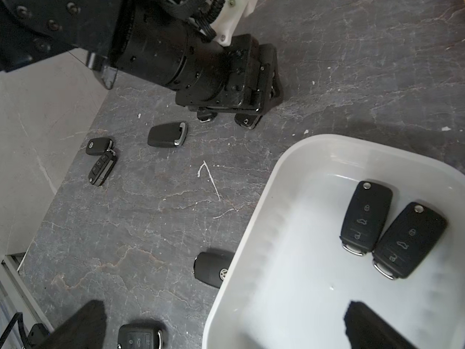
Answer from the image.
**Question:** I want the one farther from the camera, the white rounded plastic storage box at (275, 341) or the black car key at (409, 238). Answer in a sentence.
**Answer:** Of the white rounded plastic storage box at (275, 341) and the black car key at (409, 238), the camera is farther from the white rounded plastic storage box.

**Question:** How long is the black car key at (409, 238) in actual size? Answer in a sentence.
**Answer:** The longest side of the black car key at (409, 238) is approximately 2.7 inches.

